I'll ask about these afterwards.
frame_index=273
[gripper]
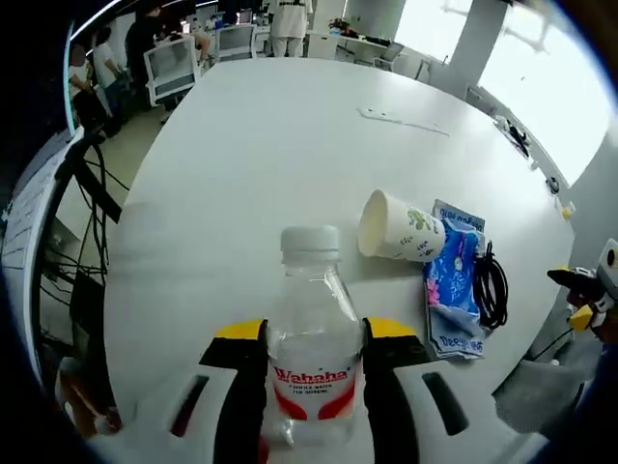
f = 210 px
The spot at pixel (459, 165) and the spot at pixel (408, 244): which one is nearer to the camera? The spot at pixel (408, 244)
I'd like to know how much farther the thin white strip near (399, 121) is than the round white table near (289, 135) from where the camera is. 97 mm
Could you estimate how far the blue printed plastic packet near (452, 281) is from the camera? 197 mm
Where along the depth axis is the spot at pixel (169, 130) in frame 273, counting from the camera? 302 mm
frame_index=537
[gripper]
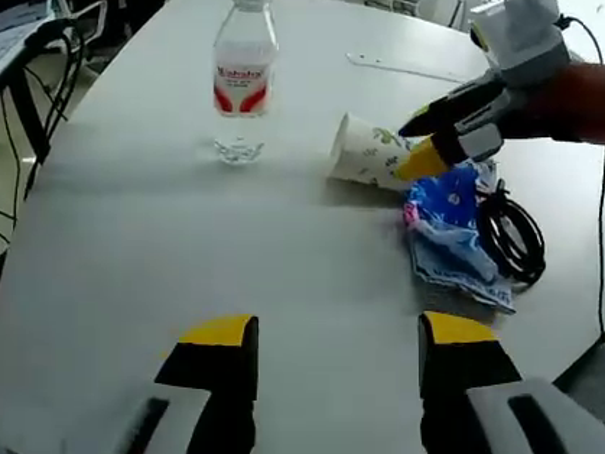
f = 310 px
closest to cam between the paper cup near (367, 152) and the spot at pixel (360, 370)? The spot at pixel (360, 370)
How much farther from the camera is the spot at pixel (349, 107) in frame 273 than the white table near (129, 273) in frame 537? 195 mm
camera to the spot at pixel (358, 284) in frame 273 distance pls 203 mm
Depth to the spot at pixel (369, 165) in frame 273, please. 300 mm
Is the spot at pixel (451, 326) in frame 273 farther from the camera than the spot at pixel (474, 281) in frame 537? Nope
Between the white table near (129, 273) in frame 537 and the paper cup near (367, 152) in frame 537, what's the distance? 224 mm
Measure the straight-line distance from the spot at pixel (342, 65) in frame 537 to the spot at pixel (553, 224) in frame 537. 436 mm
